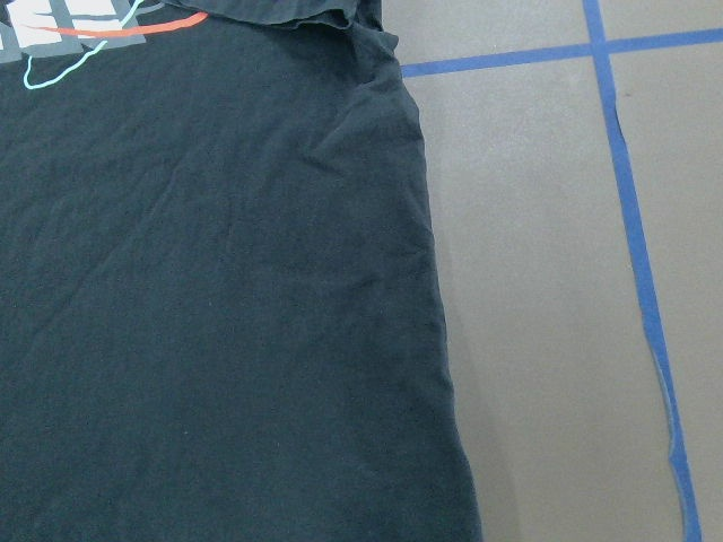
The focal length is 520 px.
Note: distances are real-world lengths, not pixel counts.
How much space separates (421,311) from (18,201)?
11.24 inches

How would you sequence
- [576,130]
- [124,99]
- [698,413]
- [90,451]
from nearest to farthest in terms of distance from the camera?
[698,413] → [90,451] → [576,130] → [124,99]

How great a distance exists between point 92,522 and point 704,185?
0.405 metres

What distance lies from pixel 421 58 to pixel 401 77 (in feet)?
0.104

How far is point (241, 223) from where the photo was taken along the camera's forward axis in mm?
341

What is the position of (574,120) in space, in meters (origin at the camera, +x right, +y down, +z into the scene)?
(0.135, -0.095, 0.333)

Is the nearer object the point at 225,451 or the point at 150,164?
the point at 225,451

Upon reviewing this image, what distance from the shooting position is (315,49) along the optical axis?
371 millimetres

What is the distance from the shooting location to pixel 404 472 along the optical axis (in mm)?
274

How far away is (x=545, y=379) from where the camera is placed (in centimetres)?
28.8

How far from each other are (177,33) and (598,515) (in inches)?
16.63

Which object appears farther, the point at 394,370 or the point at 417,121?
the point at 417,121

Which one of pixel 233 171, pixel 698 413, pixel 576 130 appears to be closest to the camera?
pixel 698 413

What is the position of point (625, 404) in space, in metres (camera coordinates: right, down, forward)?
(0.140, 0.072, 0.279)

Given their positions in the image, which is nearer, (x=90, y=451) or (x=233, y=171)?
(x=90, y=451)

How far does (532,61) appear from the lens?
0.350 m

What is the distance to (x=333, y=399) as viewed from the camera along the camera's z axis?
0.297 meters

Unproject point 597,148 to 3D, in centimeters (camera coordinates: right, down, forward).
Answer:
(14.6, -7.5, 32.5)

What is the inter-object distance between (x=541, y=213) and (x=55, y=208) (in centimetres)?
31.9

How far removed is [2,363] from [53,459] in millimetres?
71

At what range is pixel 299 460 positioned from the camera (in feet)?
0.950

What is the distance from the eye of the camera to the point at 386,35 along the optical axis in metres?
0.351

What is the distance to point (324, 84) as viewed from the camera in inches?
14.32
